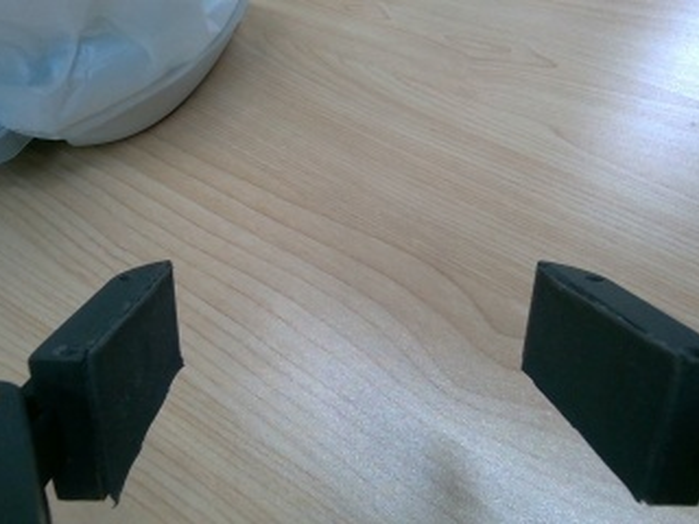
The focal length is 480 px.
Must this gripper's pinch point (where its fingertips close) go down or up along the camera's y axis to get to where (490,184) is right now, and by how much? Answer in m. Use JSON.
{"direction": "up", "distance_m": 0.039}

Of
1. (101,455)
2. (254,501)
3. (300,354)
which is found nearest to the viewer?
(101,455)

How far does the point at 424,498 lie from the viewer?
13.6 cm

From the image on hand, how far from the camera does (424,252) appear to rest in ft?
0.606

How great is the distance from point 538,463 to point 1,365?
0.178 m

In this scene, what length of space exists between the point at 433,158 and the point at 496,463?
128mm

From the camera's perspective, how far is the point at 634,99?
9.26 inches

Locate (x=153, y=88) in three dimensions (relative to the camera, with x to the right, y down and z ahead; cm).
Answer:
(-8.5, -7.6, 20.0)

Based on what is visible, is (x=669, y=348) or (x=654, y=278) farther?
(x=654, y=278)

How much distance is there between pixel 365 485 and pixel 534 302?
0.246 ft

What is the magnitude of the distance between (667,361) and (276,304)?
12.5cm

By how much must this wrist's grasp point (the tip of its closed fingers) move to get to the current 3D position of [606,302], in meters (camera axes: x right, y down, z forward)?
(0.043, 0.000, -0.031)

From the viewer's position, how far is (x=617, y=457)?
78 mm

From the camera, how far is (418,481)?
0.138 metres

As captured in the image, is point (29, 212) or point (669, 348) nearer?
point (669, 348)

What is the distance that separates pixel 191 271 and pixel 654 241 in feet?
0.577

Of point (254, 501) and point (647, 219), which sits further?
point (647, 219)

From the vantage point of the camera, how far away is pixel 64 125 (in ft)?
0.621

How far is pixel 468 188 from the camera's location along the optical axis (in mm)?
203

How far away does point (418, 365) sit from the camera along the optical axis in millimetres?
159

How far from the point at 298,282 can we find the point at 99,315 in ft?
0.352

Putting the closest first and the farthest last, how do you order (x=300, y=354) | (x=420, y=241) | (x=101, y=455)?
1. (x=101, y=455)
2. (x=300, y=354)
3. (x=420, y=241)

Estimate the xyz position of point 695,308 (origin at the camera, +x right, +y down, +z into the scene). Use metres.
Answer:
(0.117, 0.016, 0.171)

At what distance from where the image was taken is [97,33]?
0.560 feet

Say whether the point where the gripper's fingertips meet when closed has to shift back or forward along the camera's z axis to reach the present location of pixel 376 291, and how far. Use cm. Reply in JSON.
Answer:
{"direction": "forward", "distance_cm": 6.2}

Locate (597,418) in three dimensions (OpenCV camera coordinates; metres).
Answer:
(0.041, 0.026, 0.082)

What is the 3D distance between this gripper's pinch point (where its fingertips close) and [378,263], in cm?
7.1
